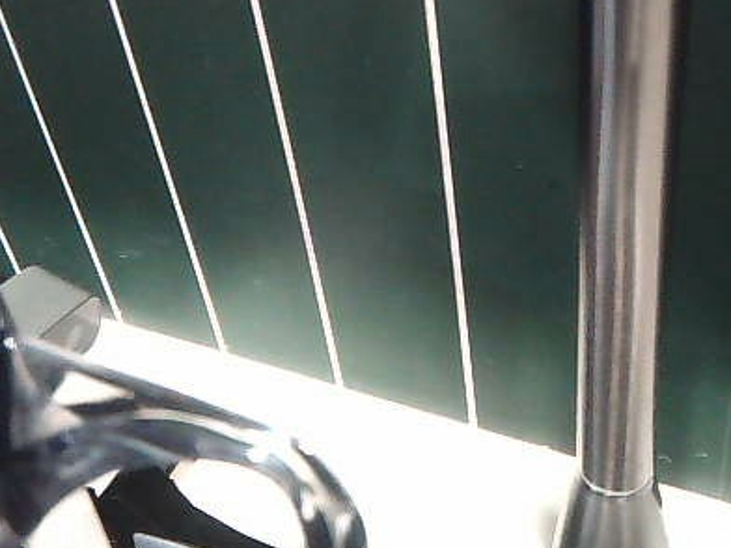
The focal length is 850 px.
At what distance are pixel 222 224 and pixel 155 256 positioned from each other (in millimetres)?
63

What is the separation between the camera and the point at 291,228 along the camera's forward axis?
39.5cm

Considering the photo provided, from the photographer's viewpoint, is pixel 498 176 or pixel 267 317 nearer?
pixel 498 176

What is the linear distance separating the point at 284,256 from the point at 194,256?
0.063m

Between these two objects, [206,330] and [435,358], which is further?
[206,330]

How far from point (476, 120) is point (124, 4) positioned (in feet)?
0.543

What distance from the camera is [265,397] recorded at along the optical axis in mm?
466

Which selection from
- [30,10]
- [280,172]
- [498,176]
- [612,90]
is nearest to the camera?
[612,90]

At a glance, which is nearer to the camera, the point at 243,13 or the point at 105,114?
the point at 243,13

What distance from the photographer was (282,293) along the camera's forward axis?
425 millimetres

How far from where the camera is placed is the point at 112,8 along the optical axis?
37.9 centimetres

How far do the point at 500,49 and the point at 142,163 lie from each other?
0.208 metres

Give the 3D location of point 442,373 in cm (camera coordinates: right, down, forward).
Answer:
(3.6, 4.7, 39.4)

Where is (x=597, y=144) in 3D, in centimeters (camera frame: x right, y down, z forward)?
(5.3, -3.0, 19.0)

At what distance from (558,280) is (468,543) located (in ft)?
0.516

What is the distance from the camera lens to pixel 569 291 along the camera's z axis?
0.326 meters

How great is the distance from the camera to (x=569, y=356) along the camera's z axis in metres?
0.345

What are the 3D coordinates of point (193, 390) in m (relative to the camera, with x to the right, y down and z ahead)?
(-0.096, 0.065, 0.487)

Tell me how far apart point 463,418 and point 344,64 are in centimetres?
17.6

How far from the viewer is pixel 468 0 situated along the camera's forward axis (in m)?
0.284

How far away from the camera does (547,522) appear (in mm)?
390

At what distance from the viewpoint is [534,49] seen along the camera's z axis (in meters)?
0.280

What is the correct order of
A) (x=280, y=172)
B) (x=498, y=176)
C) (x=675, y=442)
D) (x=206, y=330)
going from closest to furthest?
(x=498, y=176) < (x=675, y=442) < (x=280, y=172) < (x=206, y=330)
